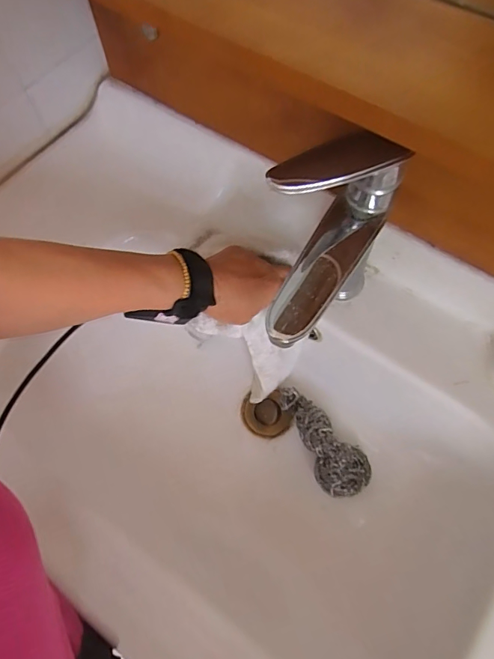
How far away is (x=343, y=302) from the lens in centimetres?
50.4

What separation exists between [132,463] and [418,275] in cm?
37.6

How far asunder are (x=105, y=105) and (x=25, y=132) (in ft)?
0.345

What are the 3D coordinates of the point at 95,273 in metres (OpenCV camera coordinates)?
(-0.115, -0.042, 0.339)

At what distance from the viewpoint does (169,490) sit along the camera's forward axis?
49.7 cm

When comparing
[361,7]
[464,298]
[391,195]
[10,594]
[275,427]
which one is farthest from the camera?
[275,427]

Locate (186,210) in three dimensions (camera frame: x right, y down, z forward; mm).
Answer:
(-75, -149, 558)

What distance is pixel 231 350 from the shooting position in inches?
23.53

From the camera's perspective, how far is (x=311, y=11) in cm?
29.3

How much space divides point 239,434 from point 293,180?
1.118 feet

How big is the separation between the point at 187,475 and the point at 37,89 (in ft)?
1.570

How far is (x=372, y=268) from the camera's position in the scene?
1.697 feet

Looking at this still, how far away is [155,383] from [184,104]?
13.82 inches

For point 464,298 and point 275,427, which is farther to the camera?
point 275,427

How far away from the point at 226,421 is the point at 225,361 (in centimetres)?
7.9

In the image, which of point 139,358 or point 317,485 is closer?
point 317,485

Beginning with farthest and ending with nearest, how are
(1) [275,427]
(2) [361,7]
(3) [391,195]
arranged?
(1) [275,427]
(3) [391,195]
(2) [361,7]

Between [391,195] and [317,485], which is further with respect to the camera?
[317,485]

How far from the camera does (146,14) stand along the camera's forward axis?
31.3 centimetres

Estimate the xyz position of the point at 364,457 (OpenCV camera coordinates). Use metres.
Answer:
(0.137, 0.150, 0.522)

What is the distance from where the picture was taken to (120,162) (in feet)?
1.835

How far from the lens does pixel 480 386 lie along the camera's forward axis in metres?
0.458

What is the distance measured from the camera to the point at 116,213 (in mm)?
565
